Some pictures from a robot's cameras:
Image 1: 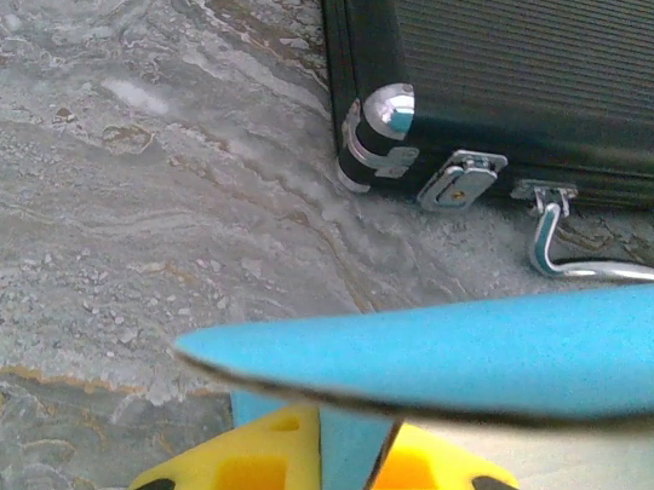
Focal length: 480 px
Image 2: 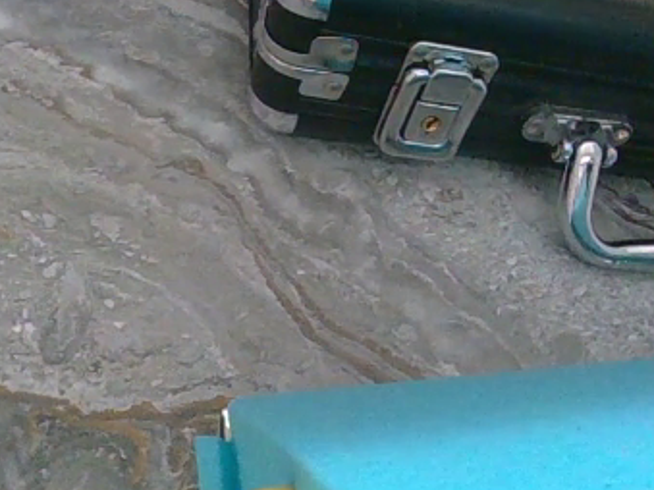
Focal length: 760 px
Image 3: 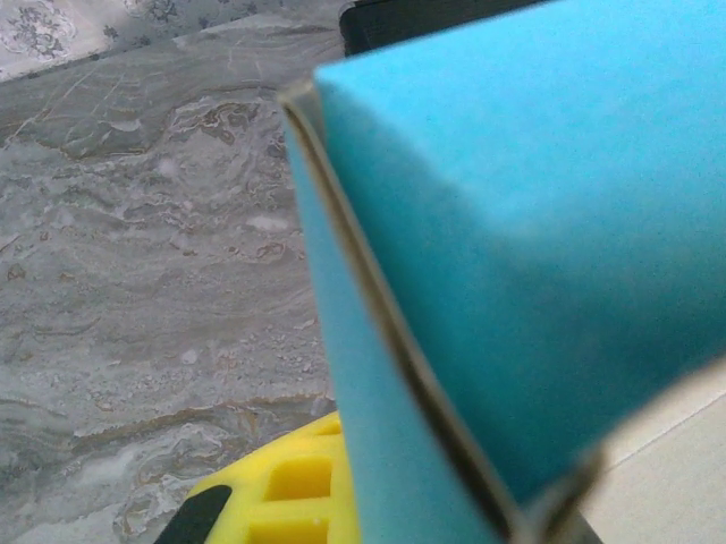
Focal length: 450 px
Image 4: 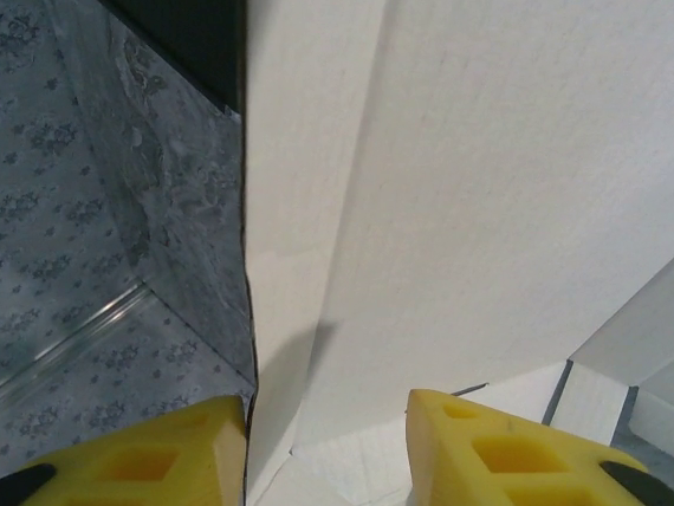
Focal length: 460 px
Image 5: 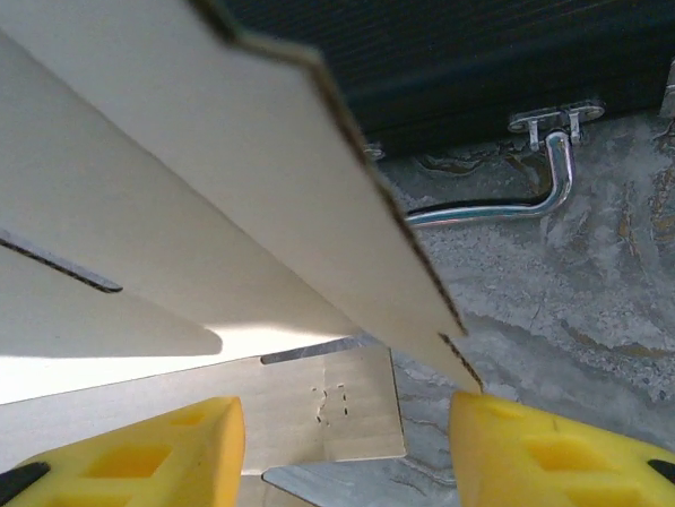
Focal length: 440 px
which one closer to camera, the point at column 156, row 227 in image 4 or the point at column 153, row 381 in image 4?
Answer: The point at column 156, row 227 in image 4.
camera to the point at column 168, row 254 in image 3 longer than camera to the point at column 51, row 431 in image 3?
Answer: Yes.
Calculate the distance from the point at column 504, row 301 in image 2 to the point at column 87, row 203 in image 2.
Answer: 12.6 centimeters.
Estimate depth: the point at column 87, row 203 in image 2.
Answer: 21.5 centimeters.
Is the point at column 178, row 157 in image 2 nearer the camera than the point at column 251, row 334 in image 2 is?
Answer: No.
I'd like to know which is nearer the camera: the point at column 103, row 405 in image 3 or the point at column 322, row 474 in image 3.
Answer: The point at column 322, row 474 in image 3.
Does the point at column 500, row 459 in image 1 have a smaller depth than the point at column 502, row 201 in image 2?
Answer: Yes.
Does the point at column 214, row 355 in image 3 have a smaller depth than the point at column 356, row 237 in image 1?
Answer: No.
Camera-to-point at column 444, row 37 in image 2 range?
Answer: 21.3 centimeters.
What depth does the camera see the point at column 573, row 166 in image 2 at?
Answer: 23.5 centimeters.
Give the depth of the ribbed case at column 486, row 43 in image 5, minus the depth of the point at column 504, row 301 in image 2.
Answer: -6.6 centimeters.
